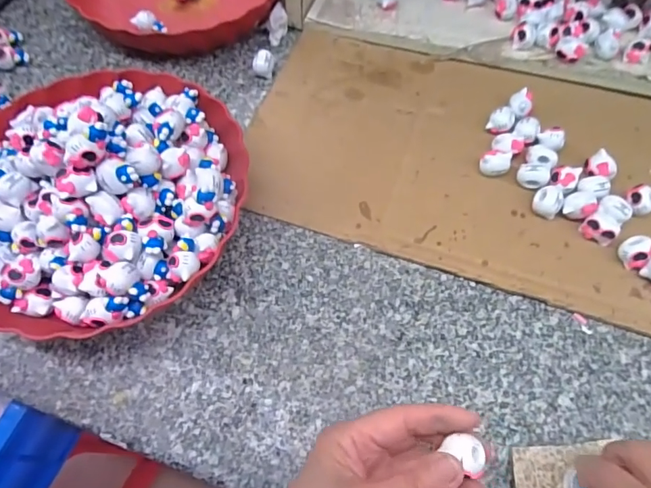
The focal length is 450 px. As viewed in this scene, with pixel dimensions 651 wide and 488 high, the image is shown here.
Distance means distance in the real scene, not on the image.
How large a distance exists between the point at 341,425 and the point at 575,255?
0.814ft

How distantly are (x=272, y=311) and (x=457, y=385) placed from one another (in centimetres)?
15.1

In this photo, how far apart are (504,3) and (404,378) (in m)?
0.414

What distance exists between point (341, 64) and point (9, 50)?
1.134 feet

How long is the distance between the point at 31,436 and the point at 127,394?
0.712 feet

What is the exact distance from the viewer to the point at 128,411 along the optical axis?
0.323 m

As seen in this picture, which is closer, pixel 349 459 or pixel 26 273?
pixel 349 459

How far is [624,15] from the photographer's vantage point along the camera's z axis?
47.1cm

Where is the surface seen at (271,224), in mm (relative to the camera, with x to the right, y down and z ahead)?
(-47, -17, 396)

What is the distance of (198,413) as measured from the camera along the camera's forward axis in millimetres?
323

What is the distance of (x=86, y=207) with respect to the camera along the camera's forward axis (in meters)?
0.325

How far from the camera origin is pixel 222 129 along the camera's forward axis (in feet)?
1.309

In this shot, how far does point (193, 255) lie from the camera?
319mm

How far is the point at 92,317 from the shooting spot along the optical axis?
0.310 metres

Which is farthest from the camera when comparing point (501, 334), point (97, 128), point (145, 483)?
point (145, 483)

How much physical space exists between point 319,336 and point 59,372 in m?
0.196

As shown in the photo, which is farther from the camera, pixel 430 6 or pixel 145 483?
pixel 145 483

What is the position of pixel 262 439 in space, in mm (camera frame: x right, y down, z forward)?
(-44, 137, 316)

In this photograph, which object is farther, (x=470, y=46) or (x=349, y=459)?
(x=470, y=46)

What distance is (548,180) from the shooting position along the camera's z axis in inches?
15.43

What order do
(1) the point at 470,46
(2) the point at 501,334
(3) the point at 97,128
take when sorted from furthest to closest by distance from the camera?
(1) the point at 470,46 → (2) the point at 501,334 → (3) the point at 97,128

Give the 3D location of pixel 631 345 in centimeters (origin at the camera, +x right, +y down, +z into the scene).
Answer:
(23.4, 7.8, 35.0)

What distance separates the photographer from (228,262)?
378 millimetres
